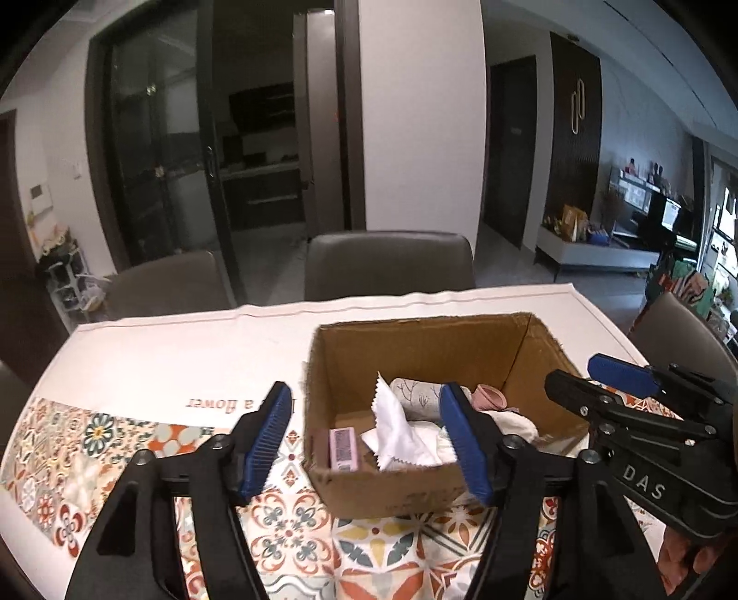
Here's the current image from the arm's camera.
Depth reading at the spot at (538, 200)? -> Looks like 2090 millimetres.
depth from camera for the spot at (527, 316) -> It's about 267 millimetres away.
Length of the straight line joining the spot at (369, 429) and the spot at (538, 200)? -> Approximately 2644 millimetres.
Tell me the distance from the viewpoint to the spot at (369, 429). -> Roughly 322 millimetres from the viewpoint.
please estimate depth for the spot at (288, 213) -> The spot at (288, 213) sits about 2995 millimetres away.
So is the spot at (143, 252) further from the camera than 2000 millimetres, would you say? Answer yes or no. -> No.
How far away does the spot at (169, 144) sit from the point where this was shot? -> Roughly 1001 millimetres from the viewpoint.
